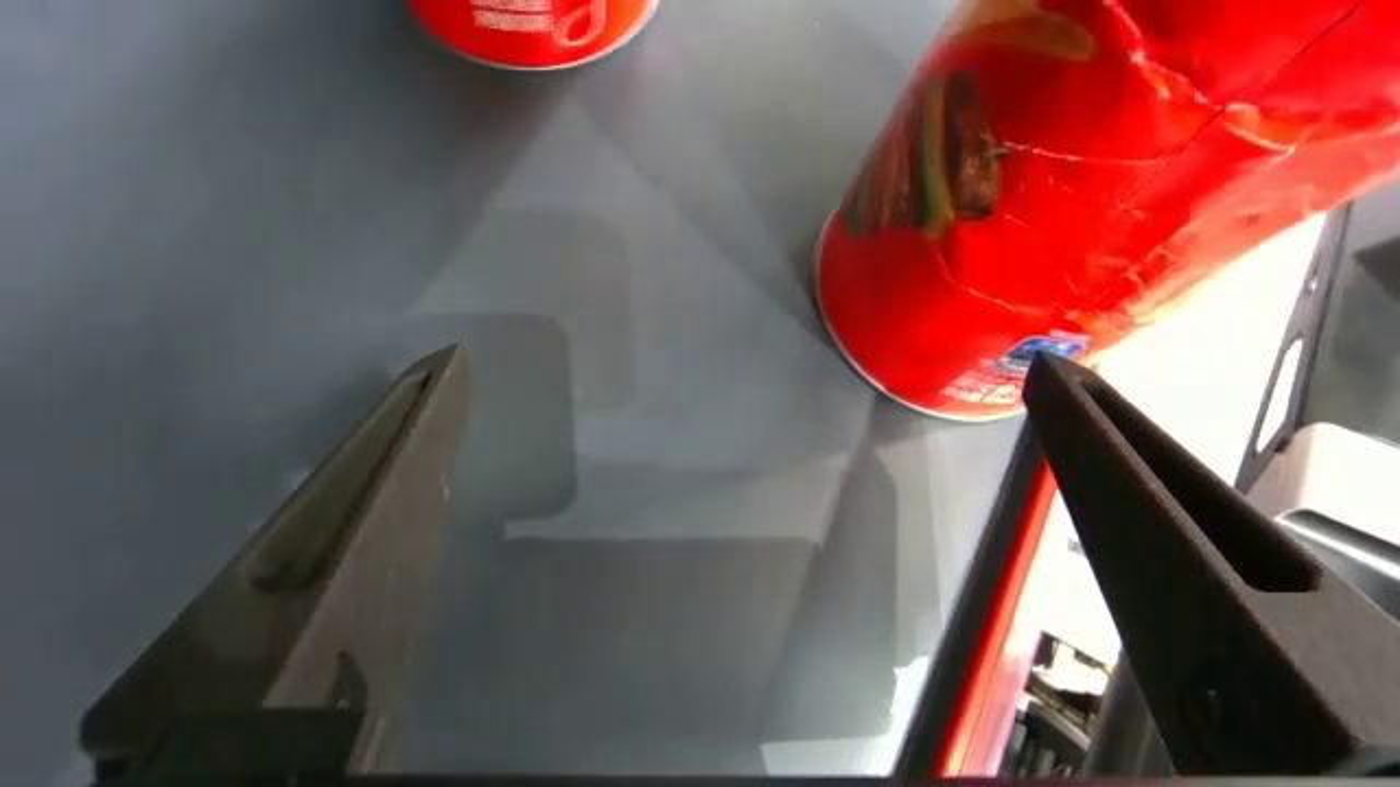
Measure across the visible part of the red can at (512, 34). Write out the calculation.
Physical size ≈ 4.5 cm
Endpoints: (436, 34), (633, 34)
Size in the image = 633 − 436 = 197 px
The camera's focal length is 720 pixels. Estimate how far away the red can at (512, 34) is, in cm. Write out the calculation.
Distance = focal length × physical size ÷ size in the image = 720 × 4.5 ÷ 197 = 16.4 cm
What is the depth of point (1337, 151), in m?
0.082
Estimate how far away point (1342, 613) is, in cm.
7.7
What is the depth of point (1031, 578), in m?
0.155
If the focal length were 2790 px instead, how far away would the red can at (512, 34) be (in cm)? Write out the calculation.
Distance = focal length × physical size ÷ size in the image = 2790 × 4.5 ÷ 197 = 63.7 cm
